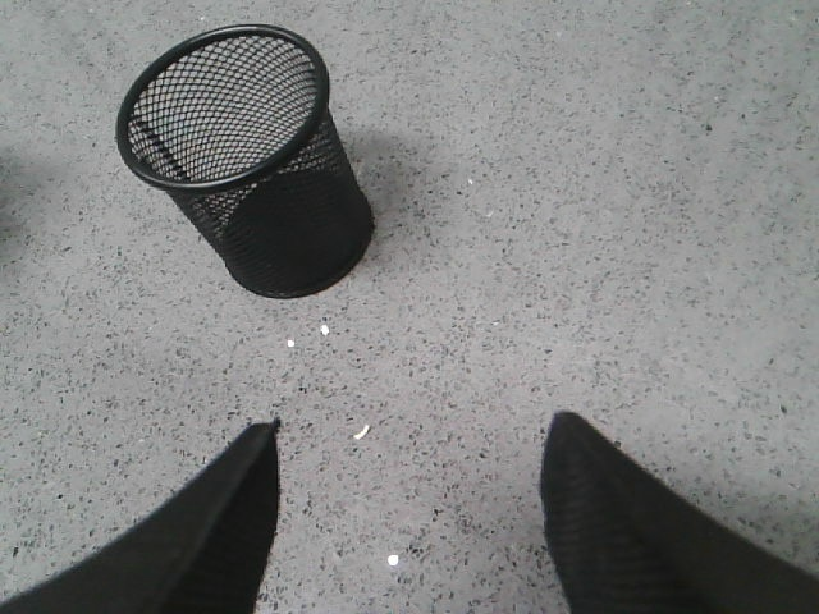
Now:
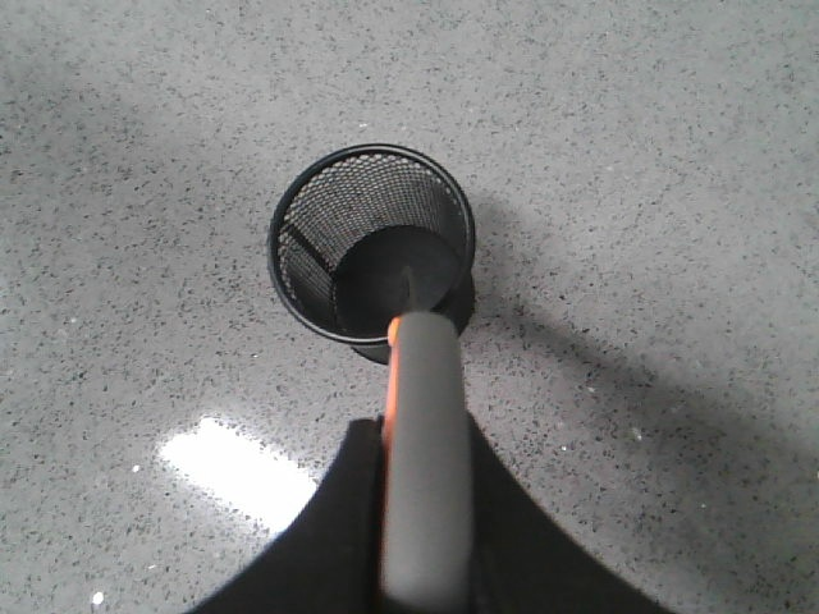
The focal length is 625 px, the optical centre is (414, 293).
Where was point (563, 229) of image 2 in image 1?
[446, 138]
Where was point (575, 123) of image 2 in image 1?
[435, 56]
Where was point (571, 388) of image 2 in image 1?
[488, 267]
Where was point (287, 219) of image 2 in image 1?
[138, 113]
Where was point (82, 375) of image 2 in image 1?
out of view
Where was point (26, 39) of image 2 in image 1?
out of view
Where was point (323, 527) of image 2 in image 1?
on the gripper
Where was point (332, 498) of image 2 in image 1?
on the gripper
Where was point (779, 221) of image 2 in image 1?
[643, 80]
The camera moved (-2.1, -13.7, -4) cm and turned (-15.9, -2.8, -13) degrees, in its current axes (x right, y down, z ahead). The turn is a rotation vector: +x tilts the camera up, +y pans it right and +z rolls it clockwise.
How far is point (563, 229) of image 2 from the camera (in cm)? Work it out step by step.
Same point in image 1: (446, 138)
Lens distortion: small
Corrected for the turn = (446, 138) rotated by (15.9, 2.8, 13) degrees = (542, -48)
Shift in y = -48 - 229 = -277 px
Pixels from centre = -48 - 293 = -341 px
Depth = (focal length · move down - pixels from centre · move ahead) / shift = (625 · (-13.7) - (-341) · (-4)) / (-277) = (-8562.5 - 1364) / (-277) = -9926.5 / (-277) = 35.8 cm
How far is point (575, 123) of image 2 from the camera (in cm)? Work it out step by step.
Same point in image 1: (435, 56)
Lens distortion: small
Corrected for the turn = (435, 56) rotated by (15.9, 2.8, 13) degrees = (555, -155)
Shift in y = -155 - 123 = -278 px
Pixels from centre = -155 - 293 = -448 px
Depth = (focal length · move down - pixels from centre · move ahead) / shift = (625 · (-13.7) - (-448) · (-4)) / (-278) = (-8562.5 - 1792) / (-278) = -10354.5 / (-278) = 37.2 cm
